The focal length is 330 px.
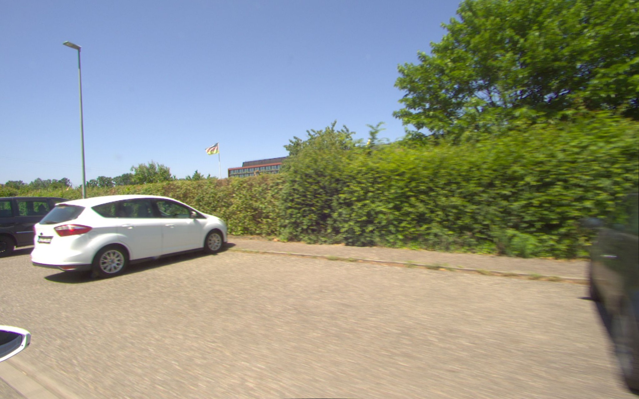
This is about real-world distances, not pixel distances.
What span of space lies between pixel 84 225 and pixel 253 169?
945 cm

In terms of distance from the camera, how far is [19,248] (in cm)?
1110

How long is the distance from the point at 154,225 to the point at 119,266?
1085 millimetres

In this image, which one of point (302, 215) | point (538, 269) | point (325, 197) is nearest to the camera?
point (538, 269)

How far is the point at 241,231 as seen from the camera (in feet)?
37.0

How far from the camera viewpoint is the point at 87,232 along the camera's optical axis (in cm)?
624

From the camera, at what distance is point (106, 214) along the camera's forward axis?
6.77 meters

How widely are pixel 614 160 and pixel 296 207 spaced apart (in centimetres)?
726

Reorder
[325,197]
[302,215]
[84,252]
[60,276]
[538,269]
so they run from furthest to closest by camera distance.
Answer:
[302,215], [325,197], [60,276], [84,252], [538,269]

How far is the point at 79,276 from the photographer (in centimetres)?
657

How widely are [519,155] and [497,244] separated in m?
1.86

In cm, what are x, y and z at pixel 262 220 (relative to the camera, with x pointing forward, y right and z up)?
(1102, -194, -47)

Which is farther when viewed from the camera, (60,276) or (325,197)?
(325,197)

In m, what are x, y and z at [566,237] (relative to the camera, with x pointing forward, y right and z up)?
(6.64, 5.02, -0.62)

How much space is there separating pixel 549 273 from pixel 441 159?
11.0ft

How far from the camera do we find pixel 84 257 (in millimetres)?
6175

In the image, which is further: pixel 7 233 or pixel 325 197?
pixel 7 233

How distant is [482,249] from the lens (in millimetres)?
7156

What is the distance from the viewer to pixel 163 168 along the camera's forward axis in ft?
61.3

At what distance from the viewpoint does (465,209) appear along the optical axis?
290 inches

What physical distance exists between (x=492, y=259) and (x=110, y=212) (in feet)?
25.3

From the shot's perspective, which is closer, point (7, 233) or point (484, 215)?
point (484, 215)

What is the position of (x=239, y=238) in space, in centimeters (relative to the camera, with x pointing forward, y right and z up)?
(1099, -272, -107)
